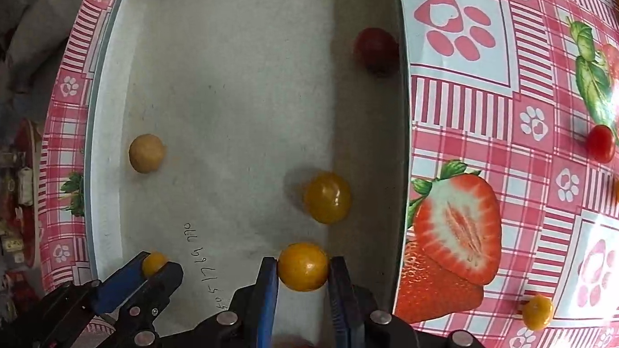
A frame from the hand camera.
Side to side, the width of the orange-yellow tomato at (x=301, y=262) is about 2.2cm.
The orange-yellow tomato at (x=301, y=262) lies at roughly 11.3cm from the camera.
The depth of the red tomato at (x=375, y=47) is 11.0cm.
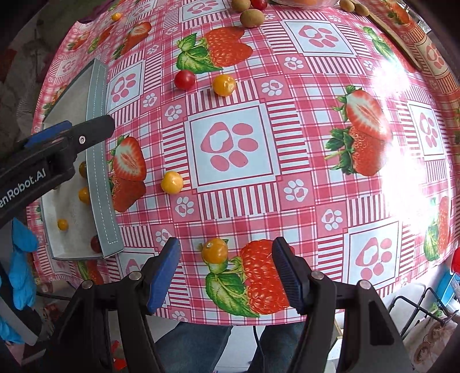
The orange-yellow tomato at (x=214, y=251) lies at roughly 13.7cm from the camera.
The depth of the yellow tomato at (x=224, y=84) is 12.9cm.
